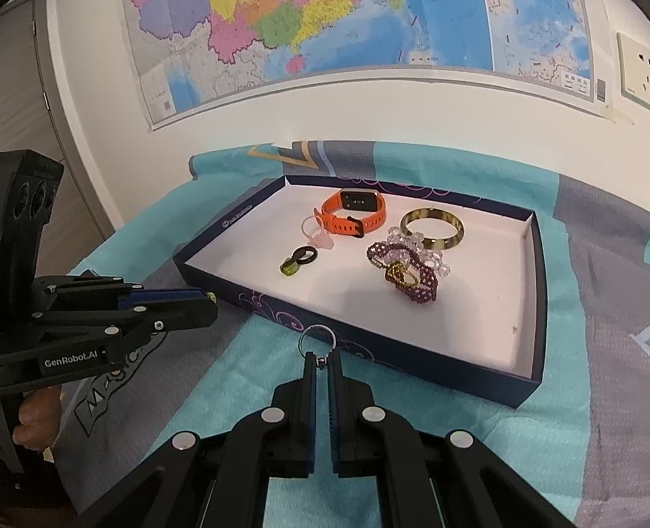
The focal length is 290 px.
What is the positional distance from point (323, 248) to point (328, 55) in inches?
11.56

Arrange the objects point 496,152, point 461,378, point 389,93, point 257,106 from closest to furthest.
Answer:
point 461,378
point 496,152
point 389,93
point 257,106

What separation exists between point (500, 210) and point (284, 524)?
30.0 cm

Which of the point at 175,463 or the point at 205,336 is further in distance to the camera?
the point at 205,336

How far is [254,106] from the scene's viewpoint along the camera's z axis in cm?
44.0

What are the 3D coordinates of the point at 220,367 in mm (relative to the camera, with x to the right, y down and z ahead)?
(-73, 72, 179)

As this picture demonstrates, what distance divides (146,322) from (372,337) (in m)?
0.12

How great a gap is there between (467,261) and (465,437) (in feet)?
0.61

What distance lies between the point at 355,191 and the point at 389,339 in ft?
0.64

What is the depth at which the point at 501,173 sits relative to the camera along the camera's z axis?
293 mm

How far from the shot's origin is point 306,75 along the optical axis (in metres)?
0.36

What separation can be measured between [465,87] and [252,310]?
0.35 metres

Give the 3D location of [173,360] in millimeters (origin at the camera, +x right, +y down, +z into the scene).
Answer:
(-118, 73, 189)

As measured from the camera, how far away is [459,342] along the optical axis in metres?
0.16

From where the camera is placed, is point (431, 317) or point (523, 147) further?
point (523, 147)

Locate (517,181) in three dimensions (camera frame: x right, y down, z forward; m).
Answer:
(0.239, -0.109, 0.284)

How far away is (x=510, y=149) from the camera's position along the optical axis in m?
0.28

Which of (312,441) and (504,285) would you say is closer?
(312,441)

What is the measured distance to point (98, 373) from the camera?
3.47 inches

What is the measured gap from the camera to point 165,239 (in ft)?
1.15

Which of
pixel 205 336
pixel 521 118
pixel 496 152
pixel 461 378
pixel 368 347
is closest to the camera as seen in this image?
pixel 461 378

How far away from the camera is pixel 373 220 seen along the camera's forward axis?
264mm

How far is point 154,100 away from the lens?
1.783ft
